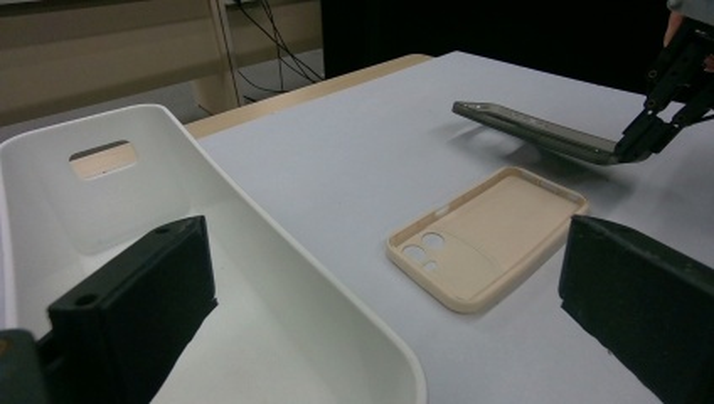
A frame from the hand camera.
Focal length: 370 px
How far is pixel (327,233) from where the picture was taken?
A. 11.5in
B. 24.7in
A
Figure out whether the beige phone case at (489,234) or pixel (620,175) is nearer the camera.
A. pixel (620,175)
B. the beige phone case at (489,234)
B
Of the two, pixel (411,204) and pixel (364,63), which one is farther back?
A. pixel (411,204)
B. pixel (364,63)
B
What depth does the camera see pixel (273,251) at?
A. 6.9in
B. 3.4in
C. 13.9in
A
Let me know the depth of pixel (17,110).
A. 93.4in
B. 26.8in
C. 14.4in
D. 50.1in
D
